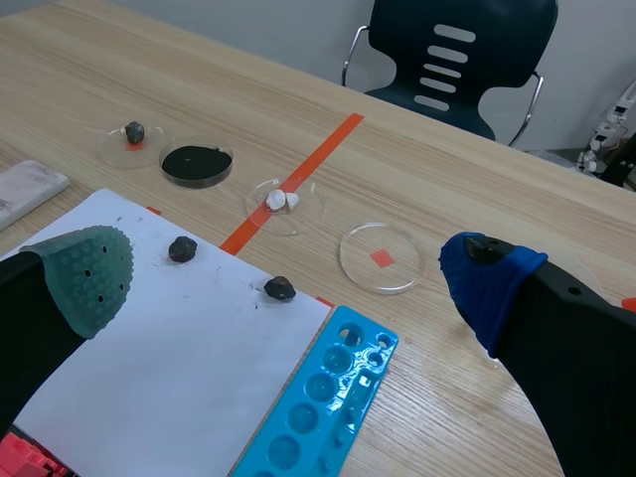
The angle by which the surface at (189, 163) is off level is 3°.
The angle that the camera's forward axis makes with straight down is 40°.
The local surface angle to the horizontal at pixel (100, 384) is 0°.
